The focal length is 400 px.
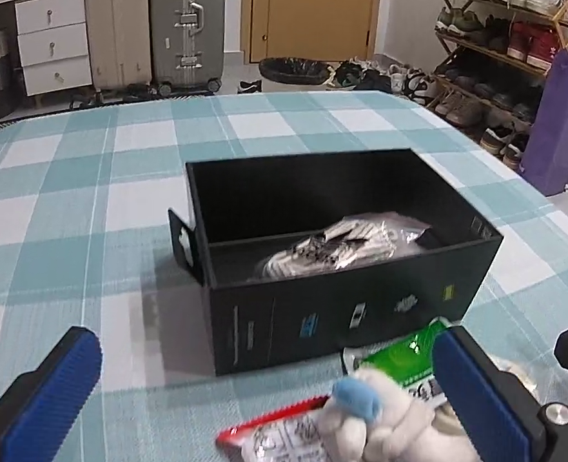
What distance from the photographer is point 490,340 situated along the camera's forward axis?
0.246 metres

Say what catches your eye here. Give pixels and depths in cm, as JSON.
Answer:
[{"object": "green-and-white packet", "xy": [405, 356], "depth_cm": 20.7}, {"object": "blue ear", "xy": [358, 398], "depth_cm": 15.7}, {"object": "black box", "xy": [354, 301], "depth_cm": 20.5}]

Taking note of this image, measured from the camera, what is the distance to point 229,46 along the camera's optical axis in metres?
2.219

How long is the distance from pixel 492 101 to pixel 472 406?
5.503ft

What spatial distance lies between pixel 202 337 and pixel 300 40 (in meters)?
2.467

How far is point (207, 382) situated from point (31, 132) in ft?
1.464

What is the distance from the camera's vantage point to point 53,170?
1.243 feet

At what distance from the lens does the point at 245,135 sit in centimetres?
47.1

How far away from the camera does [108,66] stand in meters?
1.621

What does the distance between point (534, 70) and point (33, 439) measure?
1623 millimetres

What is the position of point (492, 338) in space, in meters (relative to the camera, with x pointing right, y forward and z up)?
(0.148, 0.247, -0.077)

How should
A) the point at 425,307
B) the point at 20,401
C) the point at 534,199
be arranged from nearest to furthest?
the point at 20,401, the point at 425,307, the point at 534,199

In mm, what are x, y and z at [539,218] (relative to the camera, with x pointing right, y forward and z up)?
(287, 378, 11)

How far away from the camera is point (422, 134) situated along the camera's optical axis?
0.522 m

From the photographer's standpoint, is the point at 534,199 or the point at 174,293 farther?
the point at 534,199

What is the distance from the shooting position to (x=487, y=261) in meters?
0.225

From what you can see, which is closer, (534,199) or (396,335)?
(396,335)

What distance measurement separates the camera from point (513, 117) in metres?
1.366
